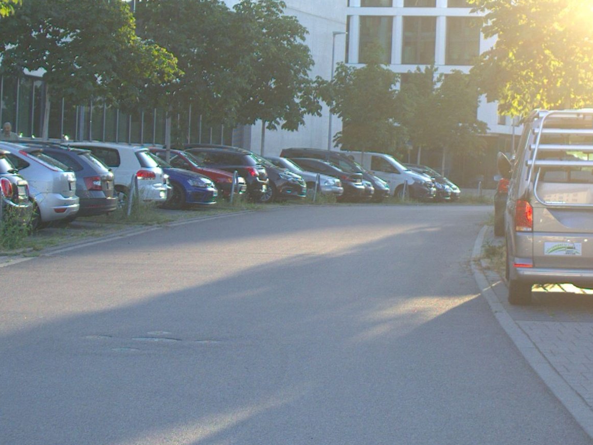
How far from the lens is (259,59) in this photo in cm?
4530

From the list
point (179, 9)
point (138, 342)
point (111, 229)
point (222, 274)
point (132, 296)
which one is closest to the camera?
point (138, 342)

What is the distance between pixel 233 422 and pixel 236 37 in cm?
3373

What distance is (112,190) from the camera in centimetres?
3078

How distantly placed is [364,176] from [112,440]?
49403mm

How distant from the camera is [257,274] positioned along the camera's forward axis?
2167cm

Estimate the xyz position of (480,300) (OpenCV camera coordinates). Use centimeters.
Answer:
(193, 82, 1857)

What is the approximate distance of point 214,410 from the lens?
419 inches

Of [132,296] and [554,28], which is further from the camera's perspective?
[554,28]

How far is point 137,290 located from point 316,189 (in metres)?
32.1

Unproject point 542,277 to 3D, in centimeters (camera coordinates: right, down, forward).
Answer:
(236, 52, 1693)

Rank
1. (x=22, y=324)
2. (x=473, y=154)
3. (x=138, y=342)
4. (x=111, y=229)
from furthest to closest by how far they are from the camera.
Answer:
1. (x=473, y=154)
2. (x=111, y=229)
3. (x=22, y=324)
4. (x=138, y=342)

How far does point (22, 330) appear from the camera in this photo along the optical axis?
14643mm

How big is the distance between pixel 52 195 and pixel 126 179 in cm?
298

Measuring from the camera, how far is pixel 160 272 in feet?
71.4

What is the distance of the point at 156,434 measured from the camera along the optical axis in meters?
9.70

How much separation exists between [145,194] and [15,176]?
7824mm

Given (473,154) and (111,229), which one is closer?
(111,229)

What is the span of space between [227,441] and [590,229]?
8061mm

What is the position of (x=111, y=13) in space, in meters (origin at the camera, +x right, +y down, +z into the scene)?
(-3.47, -3.90, 32.94)

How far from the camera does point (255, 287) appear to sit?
19.6m

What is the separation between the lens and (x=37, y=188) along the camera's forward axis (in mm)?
26548

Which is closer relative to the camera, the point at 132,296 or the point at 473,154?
the point at 132,296
